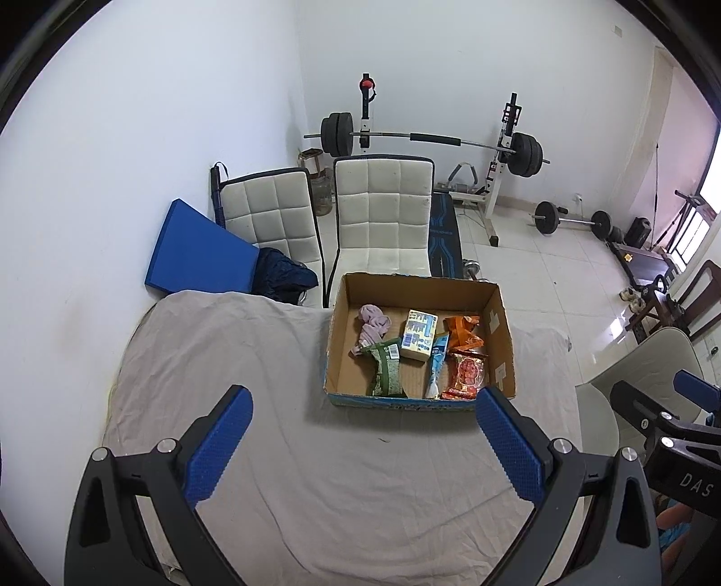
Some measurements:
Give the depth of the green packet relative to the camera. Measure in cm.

The range from the camera to the green packet is 48.1 centimeters.

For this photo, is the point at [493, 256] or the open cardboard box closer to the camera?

Of the point at [493, 256] and the open cardboard box, the lower depth value goes to the open cardboard box.

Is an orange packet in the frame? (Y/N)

Y.

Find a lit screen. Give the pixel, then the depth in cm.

This photo doesn't show any lit screen.

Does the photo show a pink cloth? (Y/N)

Y.

